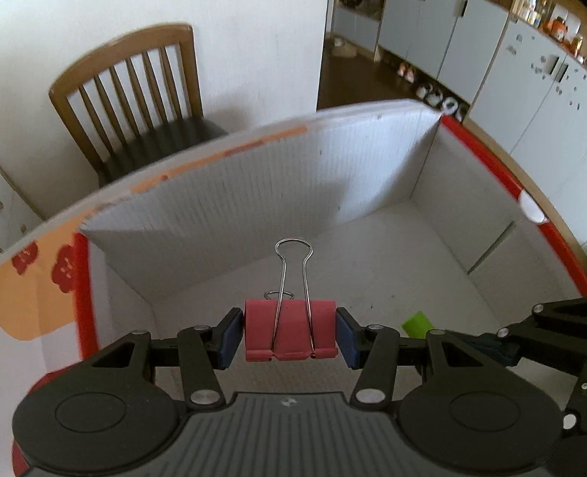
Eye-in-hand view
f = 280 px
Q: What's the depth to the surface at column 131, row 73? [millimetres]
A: ~644 millimeters
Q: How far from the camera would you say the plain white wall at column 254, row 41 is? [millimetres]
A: ~796 millimeters
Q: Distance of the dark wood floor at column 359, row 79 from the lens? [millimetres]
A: ~1885 millimeters
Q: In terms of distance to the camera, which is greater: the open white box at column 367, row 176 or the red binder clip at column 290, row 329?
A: the open white box
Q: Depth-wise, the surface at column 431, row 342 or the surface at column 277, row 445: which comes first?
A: the surface at column 277, row 445
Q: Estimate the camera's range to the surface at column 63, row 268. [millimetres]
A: ~215 millimeters
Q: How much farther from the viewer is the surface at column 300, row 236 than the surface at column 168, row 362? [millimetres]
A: ~143 millimeters
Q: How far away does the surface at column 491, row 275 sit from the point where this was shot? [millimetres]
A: ~208 millimeters
